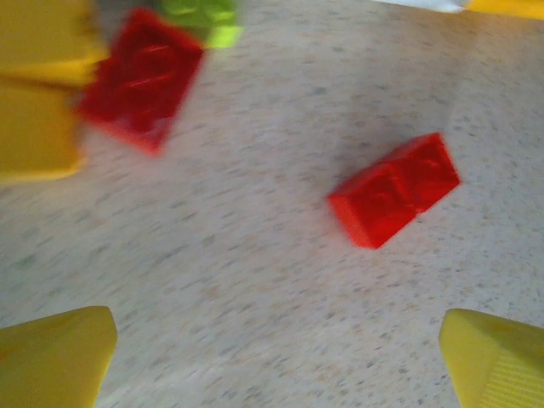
To aim the arm at the red brick, jog it 59 mm right and 5 mm up.
Only counting the approach direction, the red brick is forward of the fingertip plane by 83 mm.
